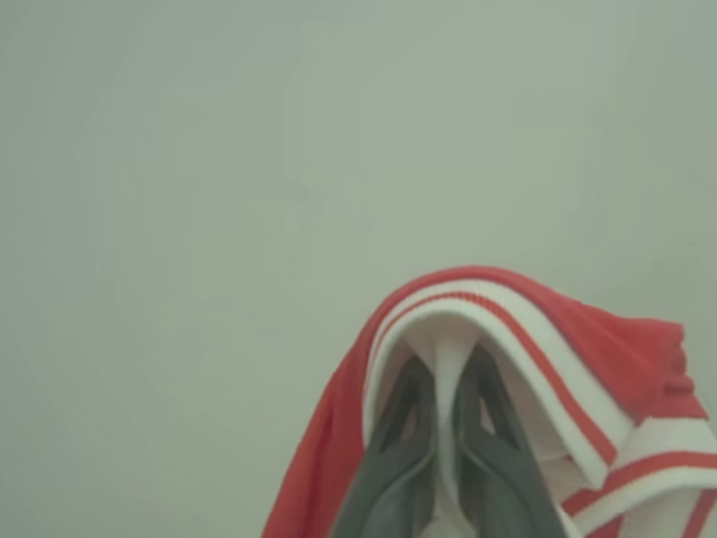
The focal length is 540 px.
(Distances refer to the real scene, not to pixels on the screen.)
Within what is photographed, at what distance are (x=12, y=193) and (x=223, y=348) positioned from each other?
0.274m

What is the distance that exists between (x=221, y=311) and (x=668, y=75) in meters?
0.706

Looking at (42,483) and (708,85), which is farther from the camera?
(708,85)

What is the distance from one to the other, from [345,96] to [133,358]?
40.4cm

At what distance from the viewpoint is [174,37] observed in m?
0.666

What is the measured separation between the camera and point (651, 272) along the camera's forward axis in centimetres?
76.9

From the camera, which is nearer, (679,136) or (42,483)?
(42,483)

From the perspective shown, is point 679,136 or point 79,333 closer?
point 79,333

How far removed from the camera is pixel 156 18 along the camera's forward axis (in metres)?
0.663

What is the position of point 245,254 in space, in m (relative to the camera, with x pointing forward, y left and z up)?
(0.687, 0.135, 0.016)

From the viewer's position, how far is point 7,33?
63.9 centimetres

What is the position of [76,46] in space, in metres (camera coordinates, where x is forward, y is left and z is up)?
(0.651, 0.302, 0.238)

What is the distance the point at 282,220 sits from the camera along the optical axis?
2.270 ft

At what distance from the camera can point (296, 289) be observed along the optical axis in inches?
27.45

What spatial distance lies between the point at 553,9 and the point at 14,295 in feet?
2.469

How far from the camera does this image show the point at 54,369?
650mm

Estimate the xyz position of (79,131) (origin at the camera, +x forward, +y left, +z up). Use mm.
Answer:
(653, 302, 148)

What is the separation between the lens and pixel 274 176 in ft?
2.261

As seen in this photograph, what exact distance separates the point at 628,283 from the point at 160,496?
27.58 inches

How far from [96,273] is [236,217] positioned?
0.166 metres

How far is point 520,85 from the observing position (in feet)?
2.417
